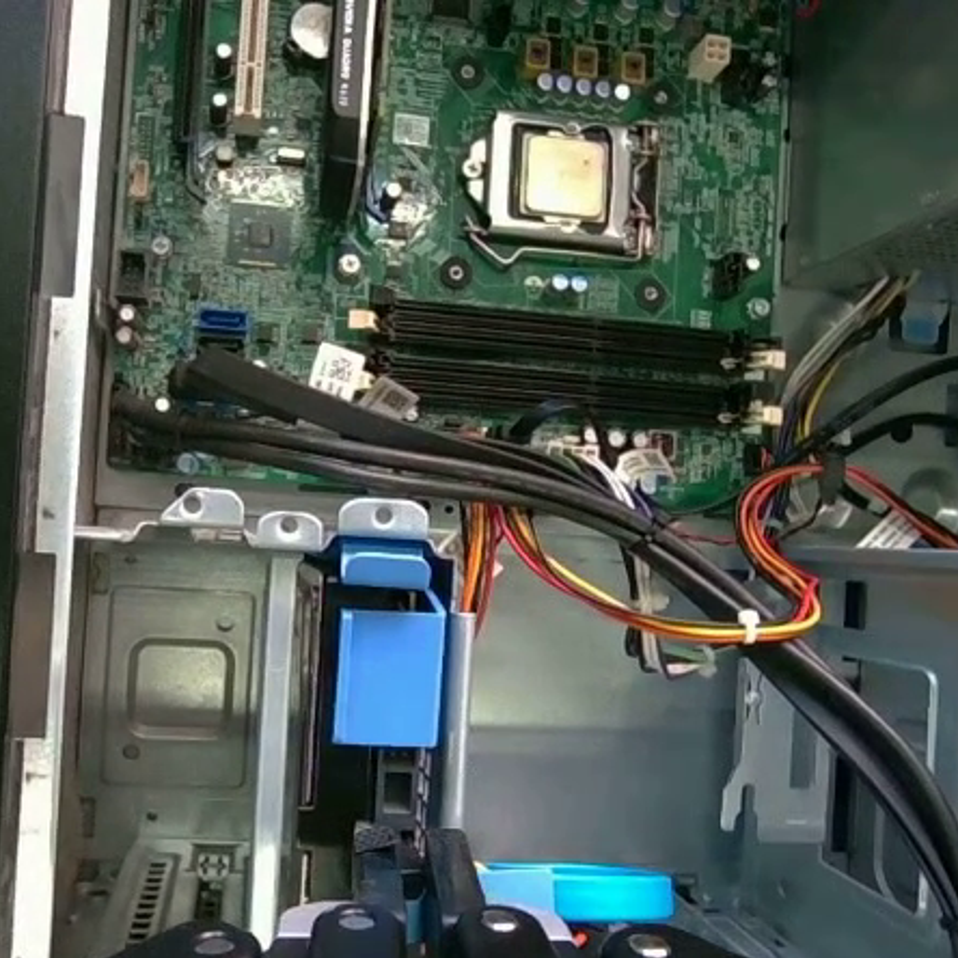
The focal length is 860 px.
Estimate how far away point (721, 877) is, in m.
0.34
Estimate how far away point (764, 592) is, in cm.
29.5
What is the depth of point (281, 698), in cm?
16.4
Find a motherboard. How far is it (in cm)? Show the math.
Position in the image: (464, 214)
Edges: (116, 241), (776, 254)
Span in pixels = √((776 - 116)² + (254 - 241)²) = 660 px
Physical span ≈ 24.7 cm
Distance = focal length × physical span / span in pixels = 860 × 24.7 / 660 = 32.2 cm
